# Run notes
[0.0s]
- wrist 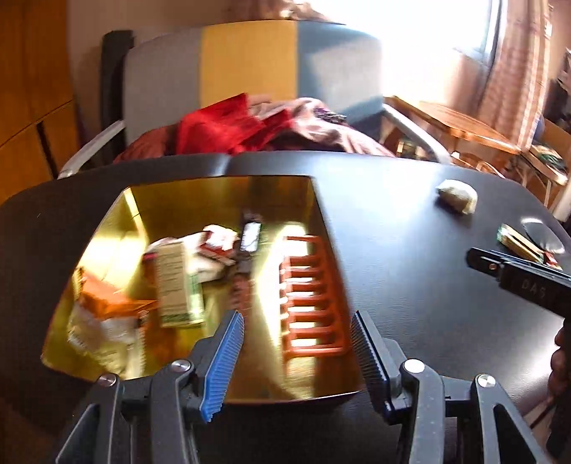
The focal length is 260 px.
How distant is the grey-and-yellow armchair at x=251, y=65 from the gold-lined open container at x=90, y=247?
91.7 cm.

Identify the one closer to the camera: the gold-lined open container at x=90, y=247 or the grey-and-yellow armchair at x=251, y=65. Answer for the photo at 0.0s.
The gold-lined open container.

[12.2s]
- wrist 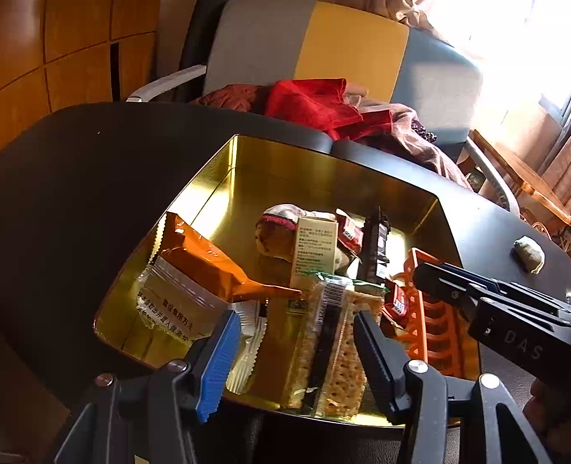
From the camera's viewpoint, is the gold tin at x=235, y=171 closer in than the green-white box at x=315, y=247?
No.

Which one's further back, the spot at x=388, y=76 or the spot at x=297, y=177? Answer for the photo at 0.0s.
The spot at x=388, y=76.

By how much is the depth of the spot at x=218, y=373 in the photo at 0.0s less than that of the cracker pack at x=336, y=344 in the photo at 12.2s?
7.0 cm.

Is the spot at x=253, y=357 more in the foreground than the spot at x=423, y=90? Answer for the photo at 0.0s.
Yes.

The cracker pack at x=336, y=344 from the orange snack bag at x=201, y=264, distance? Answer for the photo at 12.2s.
9.6 cm.

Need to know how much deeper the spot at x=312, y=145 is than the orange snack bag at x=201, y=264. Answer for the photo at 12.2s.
30.2 cm.

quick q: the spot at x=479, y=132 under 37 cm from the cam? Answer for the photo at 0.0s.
No.

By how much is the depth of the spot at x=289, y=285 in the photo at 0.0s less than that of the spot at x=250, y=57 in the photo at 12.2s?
62.0 cm.

